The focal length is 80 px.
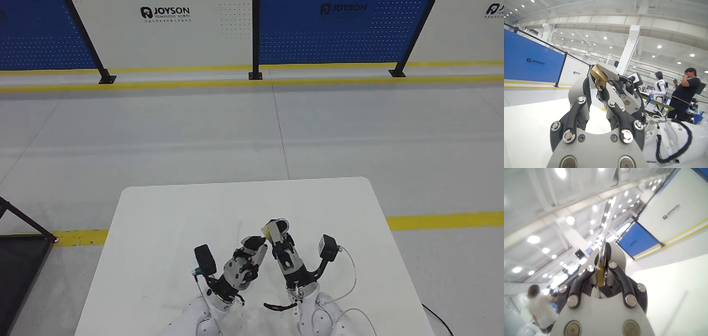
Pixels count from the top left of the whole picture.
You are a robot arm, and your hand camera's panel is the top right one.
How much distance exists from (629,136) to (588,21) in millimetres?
6504

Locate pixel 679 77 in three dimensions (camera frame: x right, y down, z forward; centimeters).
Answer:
(629.3, -61.3, 569.0)

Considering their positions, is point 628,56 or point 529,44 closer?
point 529,44

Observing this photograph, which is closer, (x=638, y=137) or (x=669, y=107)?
(x=638, y=137)

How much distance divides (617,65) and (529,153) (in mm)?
4347

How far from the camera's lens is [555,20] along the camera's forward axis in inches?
222.83

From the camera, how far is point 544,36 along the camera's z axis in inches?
243.68

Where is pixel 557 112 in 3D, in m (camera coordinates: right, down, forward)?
(-0.247, 0.157, 0.427)

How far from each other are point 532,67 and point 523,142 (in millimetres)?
2103

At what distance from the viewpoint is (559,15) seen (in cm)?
545.9

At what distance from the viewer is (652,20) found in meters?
3.345

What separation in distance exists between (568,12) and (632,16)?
15.213 feet

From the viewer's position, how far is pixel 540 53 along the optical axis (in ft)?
5.683

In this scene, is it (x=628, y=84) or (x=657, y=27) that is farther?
(x=657, y=27)

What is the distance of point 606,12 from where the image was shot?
433.0 cm

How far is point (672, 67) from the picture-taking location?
5.796 meters

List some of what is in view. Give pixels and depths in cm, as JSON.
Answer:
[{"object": "panels", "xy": [528, 66], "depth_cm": 162.9}, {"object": "key", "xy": [597, 82], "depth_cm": 18.4}]

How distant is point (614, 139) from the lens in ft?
0.226
